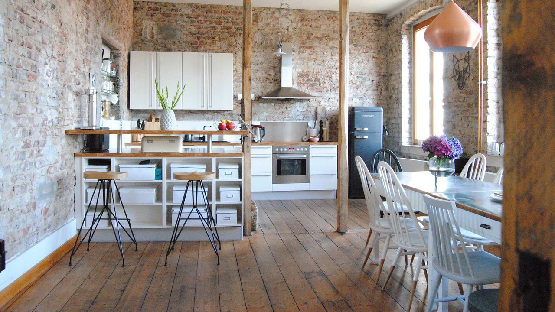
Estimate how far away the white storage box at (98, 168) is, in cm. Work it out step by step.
Opposite edges: (84, 168), (109, 168)
Actual size: about 26.4 cm
Apparent size = 109 - 84 = 25 px
Focal length: about 400 px
Depth = focal length * actual size / apparent size = 400 * 26.4 / 25 = 422.4 cm
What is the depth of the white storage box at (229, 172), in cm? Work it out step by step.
Opposite edges: (218, 171), (239, 171)
Actual size: about 23.1 cm
Apparent size = 239 - 218 = 21 px
Depth = focal length * actual size / apparent size = 400 * 23.1 / 21 = 440.0 cm
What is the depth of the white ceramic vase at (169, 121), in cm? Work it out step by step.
Opposite edges: (168, 109), (168, 130)
Actual size: about 22.1 cm
Apparent size = 130 - 109 = 21 px
Depth = focal length * actual size / apparent size = 400 * 22.1 / 21 = 421.0 cm
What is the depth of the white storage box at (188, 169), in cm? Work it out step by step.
Opposite edges: (170, 171), (205, 170)
Actual size: about 38.1 cm
Apparent size = sqrt((205 - 170)^2 + (171 - 170)^2) = 35 px
Depth = focal length * actual size / apparent size = 400 * 38.1 / 35 = 435.4 cm
